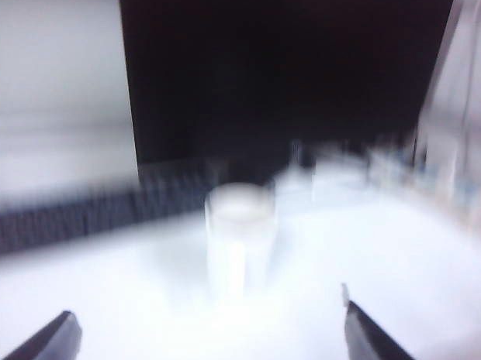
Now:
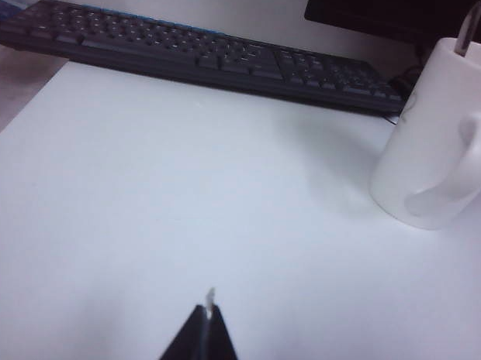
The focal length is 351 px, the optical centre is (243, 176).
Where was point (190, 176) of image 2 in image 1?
[81, 342]
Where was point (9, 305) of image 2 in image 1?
out of view
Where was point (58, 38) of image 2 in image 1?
out of view
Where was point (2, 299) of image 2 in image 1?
out of view
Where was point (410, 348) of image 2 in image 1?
out of view
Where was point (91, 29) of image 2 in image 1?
out of view
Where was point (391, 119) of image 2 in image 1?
hidden
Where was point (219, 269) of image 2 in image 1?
out of view
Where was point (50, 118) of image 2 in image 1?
out of view
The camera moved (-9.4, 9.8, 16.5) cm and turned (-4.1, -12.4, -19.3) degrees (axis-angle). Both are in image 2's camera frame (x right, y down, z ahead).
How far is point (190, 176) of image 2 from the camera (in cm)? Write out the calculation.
In image 1: (81, 342)
Lens distortion: small
Corrected for the turn = (81, 342) rotated by (4.1, 12.4, 19.3) degrees = (132, 257)
Parallax in y = 257 - 176 = 81 px
Pixels from centre = 257 - 176 = 81 px
Depth = (focal length * move down - pixels from centre * move ahead) / parallax = (351 * 9.8 - 81 * 16.5) / 81 = (3439.8 - 1336.5) / 81 = 2103.3 / 81 = 26.0 cm
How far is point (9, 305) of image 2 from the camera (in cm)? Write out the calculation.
In image 1: out of view, so can't triangulate
Depth: about 16.0 cm
